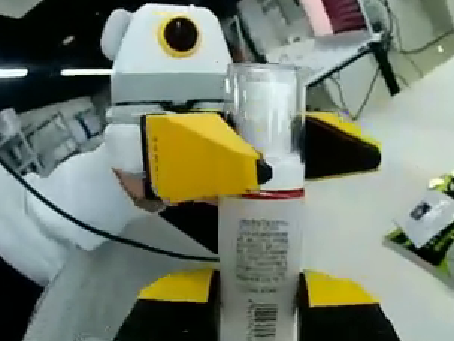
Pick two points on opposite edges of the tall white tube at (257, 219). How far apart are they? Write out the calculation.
Real size ~ 2.6 cm
Opposite edges: (218, 219), (302, 219)
Size in pixels = 302 - 218 = 84 px
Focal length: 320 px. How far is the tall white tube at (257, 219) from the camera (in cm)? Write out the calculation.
Depth = focal length * real size / size in pixels = 320 * 2.6 / 84 = 9.9 cm
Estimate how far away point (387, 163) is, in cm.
44.4
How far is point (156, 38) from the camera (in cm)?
17.8
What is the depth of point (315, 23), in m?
0.901
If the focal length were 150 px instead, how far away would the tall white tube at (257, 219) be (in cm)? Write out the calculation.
Depth = focal length * real size / size in pixels = 150 * 2.6 / 84 = 4.6 cm
